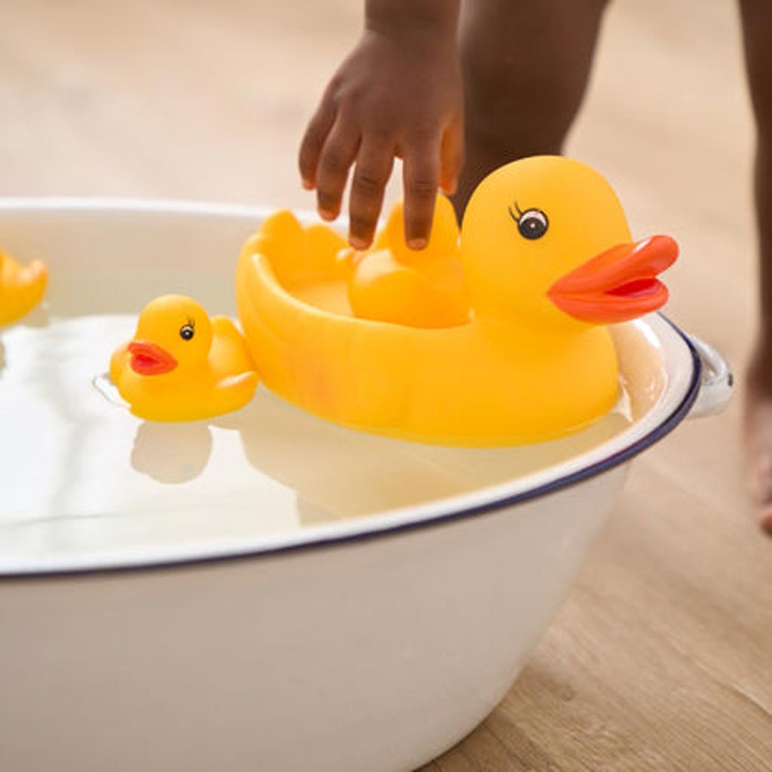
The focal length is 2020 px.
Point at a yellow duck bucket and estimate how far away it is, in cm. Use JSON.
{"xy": [486, 310], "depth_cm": 85.1}
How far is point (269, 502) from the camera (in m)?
0.831
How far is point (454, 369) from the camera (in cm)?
84.8
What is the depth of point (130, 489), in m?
0.834
